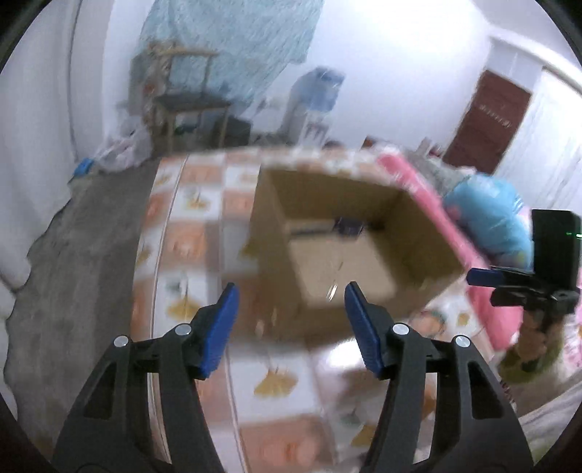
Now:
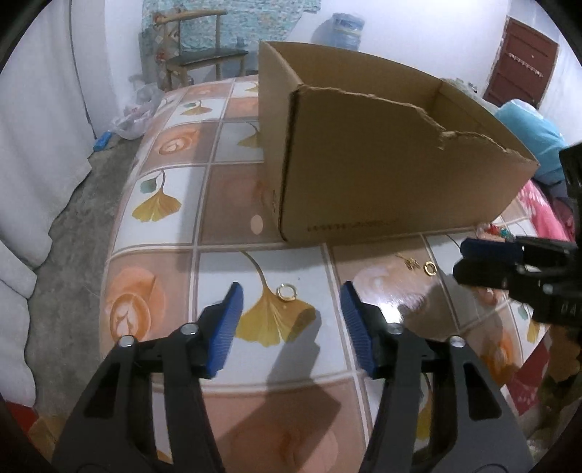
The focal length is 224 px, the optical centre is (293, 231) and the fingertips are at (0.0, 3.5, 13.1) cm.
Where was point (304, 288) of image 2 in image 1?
[291, 368]
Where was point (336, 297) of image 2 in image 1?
[311, 372]
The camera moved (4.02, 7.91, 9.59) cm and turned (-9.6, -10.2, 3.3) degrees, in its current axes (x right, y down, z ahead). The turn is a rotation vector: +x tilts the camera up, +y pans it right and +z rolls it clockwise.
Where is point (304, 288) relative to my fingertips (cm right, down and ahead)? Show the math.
In image 1: (291, 368)
Lens distortion: too large to triangulate
Estimated depth ≈ 14.6 cm
Right of the camera = (x - centre x) · depth / focal length = (304 - 293) · 14.6 / 224 = 0.7 cm
Down from the camera = (y - centre y) · depth / focal length = (288 - 231) · 14.6 / 224 = 3.7 cm
From the fingertips = (right, down, depth) - fingertips = (0.7, 3.7, 14.6) - (0.0, 3.5, 13.1) = (0.7, 0.2, 1.5) cm
Would the fingertips close on that exact spot? maybe
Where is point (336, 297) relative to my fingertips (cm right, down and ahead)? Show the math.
In image 1: (311, 372)
Lens distortion: too large to triangulate
Estimated depth ≈ 14.4 cm
Right of the camera ≈ 2.9 cm
Down from the camera ≈ 4.4 cm
From the fingertips = (right, down, depth) - fingertips = (2.9, 4.4, 14.4) - (0.0, 3.5, 13.1) = (2.9, 0.9, 1.3) cm
Would the fingertips close on that exact spot? maybe
